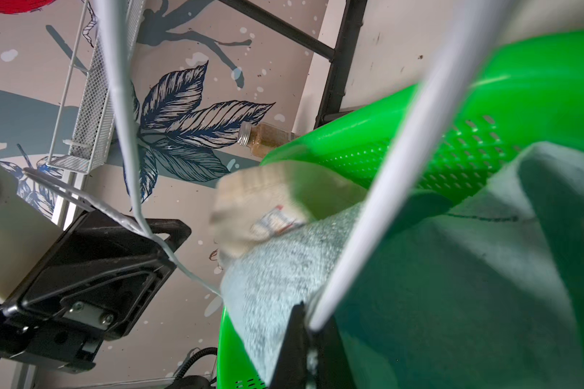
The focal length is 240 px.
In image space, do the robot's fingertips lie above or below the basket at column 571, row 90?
The robot's fingertips appear below the basket at column 571, row 90 in the picture.

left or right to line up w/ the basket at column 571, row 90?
I'd say right.

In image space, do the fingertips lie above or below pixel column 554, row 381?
The fingertips appear above pixel column 554, row 381 in the 2D image.

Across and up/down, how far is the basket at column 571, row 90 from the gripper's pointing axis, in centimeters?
You'd move 7.5 cm right and 7.7 cm up.

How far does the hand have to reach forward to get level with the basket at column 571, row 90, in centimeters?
Approximately 1.2 cm.

